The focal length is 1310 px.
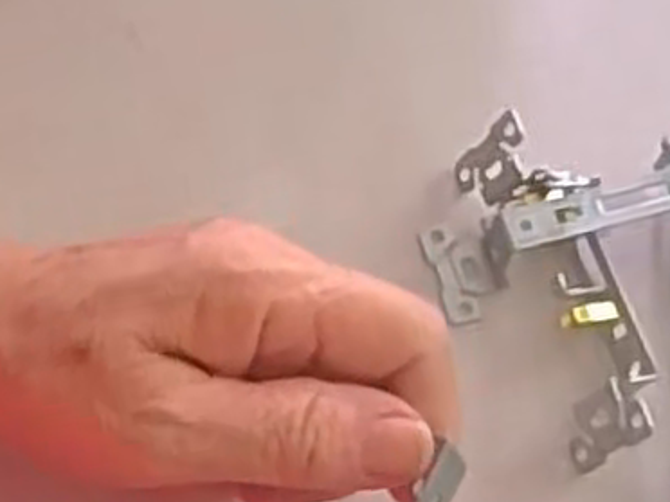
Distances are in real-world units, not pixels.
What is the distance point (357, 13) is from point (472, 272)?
0.103 meters

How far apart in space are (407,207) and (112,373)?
14.4 centimetres

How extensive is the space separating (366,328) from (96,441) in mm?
67

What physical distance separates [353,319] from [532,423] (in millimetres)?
99

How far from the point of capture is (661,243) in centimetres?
40.6

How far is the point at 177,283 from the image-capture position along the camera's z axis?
0.974 ft

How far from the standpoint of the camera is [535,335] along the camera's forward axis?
39.1cm

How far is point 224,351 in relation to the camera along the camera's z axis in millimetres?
300

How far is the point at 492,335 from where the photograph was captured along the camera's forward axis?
39.3cm

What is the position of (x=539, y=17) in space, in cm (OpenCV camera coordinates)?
(6.9, -7.9, 44.6)

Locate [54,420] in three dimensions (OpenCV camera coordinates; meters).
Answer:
(-0.064, 0.039, 0.297)

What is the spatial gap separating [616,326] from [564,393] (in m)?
0.025

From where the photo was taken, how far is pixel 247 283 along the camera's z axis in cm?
29.7

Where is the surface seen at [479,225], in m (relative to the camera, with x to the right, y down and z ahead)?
(0.045, -0.008, 0.408)

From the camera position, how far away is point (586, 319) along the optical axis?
386 millimetres

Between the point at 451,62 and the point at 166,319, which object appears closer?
the point at 166,319

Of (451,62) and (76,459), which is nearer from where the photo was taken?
(76,459)

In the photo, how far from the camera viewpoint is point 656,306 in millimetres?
400

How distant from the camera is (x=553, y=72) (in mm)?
435
